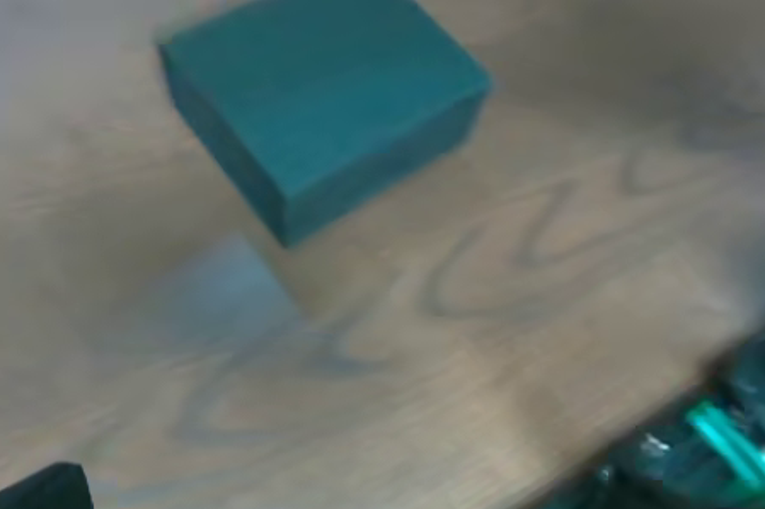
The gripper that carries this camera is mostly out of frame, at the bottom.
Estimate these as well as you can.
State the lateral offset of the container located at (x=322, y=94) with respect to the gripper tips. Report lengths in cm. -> Left 1.3 cm
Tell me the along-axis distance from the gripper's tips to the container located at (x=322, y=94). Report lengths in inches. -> ~14.7 in
